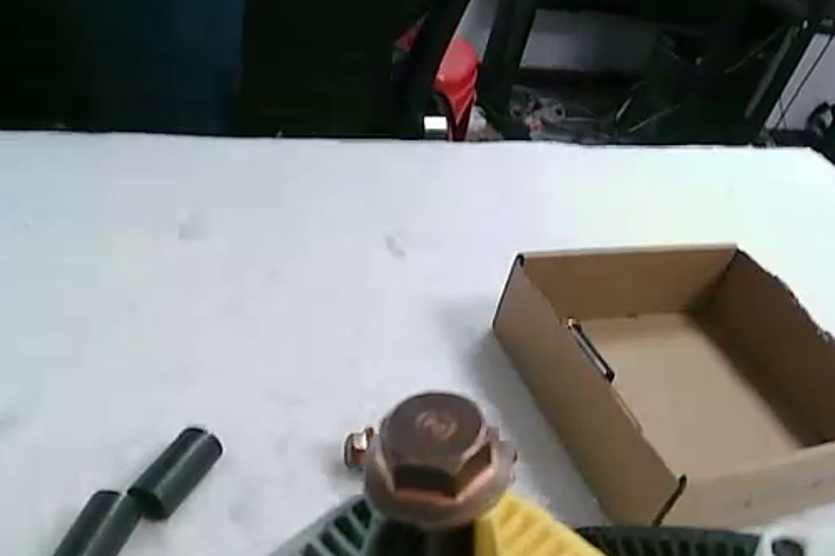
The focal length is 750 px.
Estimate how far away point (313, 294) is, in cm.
39.0
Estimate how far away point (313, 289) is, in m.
0.39
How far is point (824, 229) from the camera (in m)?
0.60
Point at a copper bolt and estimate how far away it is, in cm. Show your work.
Pixel: (435, 463)
Endpoints: (389, 413), (477, 516)
Apparent size = √((477 − 389)² + (516 − 413)²) = 135 px
Physical size ≈ 2.0 cm
Distance from the camera = focal length × physical size / apparent size = 750 × 2.0 / 135 = 11.1 cm
